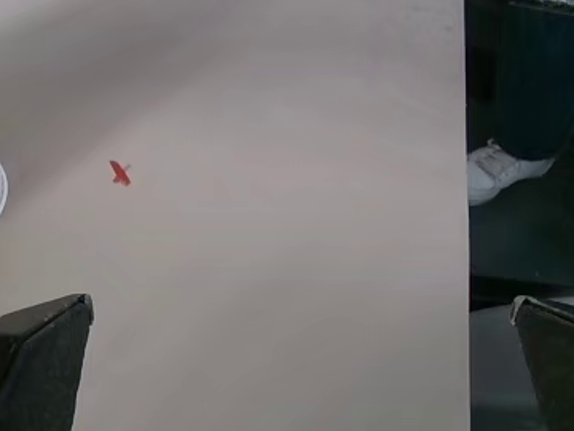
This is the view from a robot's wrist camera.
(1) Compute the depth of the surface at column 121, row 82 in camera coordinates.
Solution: 342 mm
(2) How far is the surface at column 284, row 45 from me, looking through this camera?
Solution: 381 mm
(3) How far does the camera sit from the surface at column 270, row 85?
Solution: 359 mm
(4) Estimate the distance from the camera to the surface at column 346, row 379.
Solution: 259 mm
